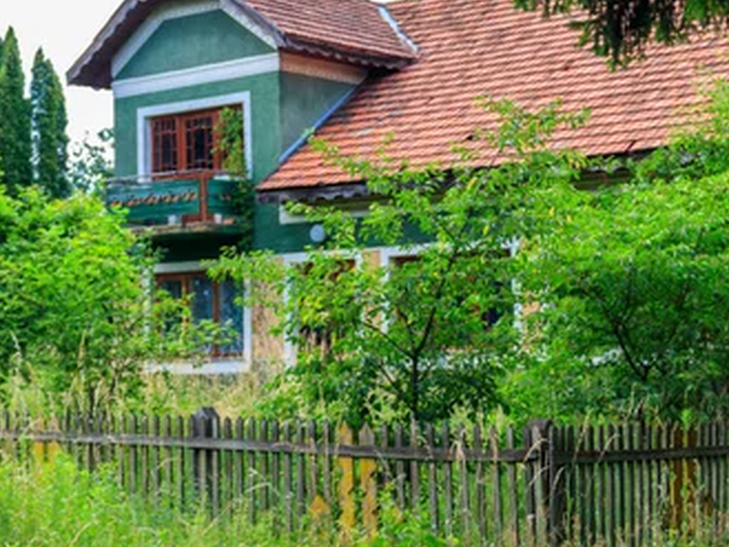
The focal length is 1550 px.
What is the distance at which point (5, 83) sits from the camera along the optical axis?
131ft

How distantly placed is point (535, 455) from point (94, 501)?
2.49 metres

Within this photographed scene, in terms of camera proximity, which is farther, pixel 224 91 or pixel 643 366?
pixel 224 91

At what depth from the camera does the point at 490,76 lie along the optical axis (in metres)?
23.1

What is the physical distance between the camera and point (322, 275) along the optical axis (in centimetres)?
989

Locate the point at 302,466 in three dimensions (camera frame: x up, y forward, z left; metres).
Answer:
(-1.19, 9.57, 0.38)

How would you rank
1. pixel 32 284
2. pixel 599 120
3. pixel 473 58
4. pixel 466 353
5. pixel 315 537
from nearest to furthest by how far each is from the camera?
pixel 315 537 < pixel 466 353 < pixel 32 284 < pixel 599 120 < pixel 473 58

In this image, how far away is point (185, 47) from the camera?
971 inches

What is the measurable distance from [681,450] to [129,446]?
369 cm

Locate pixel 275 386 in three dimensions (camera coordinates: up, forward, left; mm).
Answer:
(-739, 10154, 580)

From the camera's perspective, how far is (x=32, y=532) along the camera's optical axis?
8473 mm

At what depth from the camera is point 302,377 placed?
32.4 feet

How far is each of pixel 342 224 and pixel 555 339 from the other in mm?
1757

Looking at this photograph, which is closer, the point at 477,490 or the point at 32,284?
the point at 477,490

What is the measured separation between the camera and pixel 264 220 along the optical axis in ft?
77.1

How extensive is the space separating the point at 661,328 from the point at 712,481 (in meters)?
1.23

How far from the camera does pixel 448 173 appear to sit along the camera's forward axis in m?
20.8

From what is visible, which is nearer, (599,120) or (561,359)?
(561,359)

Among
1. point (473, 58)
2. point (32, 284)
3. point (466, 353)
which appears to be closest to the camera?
point (466, 353)

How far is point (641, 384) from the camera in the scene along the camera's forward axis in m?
10.9

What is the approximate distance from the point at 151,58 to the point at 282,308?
52.0 feet

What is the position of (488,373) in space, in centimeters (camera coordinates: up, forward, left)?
(-63, 984, -78)

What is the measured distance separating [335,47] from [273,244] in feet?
10.5
